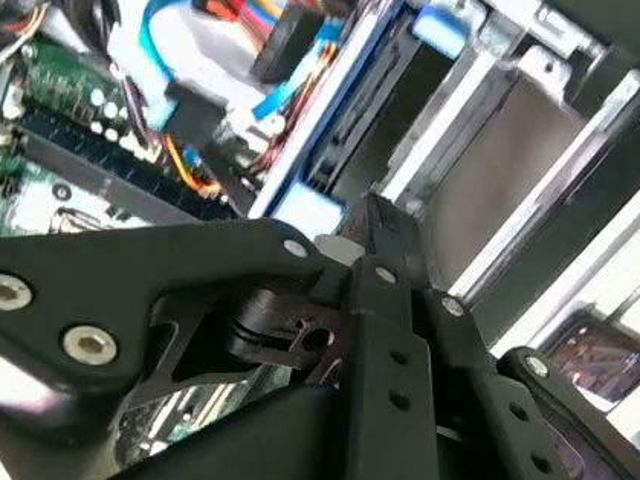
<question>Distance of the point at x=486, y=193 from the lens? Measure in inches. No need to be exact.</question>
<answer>approximately 12 inches</answer>
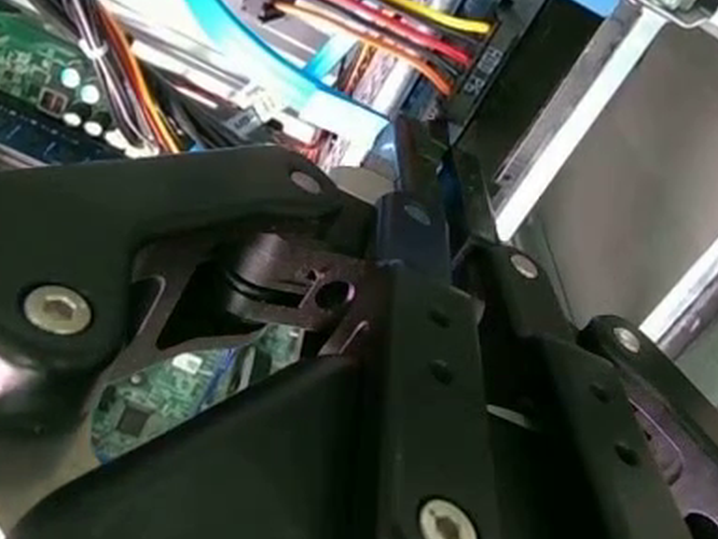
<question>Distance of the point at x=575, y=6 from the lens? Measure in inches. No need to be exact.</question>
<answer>approximately 6 inches</answer>
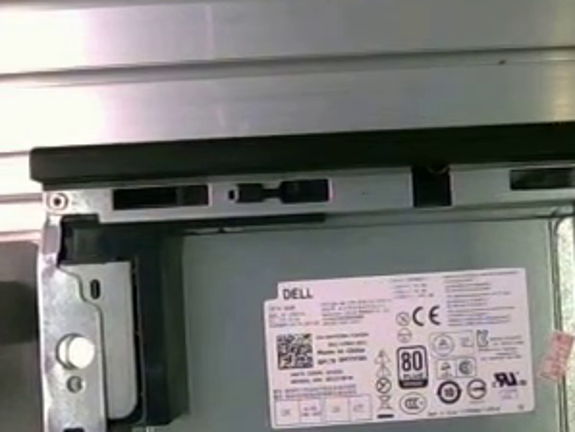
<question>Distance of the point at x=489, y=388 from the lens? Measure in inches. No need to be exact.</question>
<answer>approximately 9 inches</answer>
